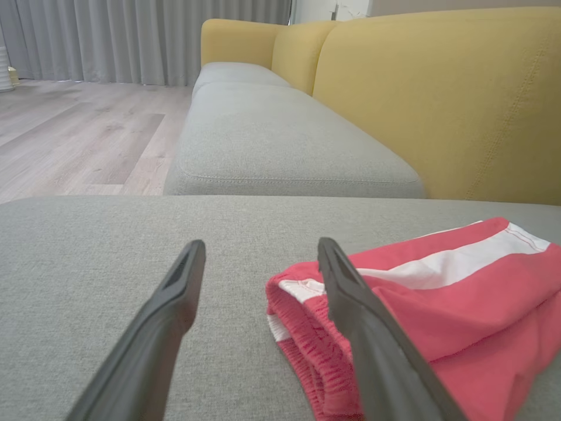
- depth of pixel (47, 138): 151.0 cm.
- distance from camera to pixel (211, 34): 247.6 cm.
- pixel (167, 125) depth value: 194.2 cm.
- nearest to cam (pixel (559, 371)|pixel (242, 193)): Pixel (559, 371).
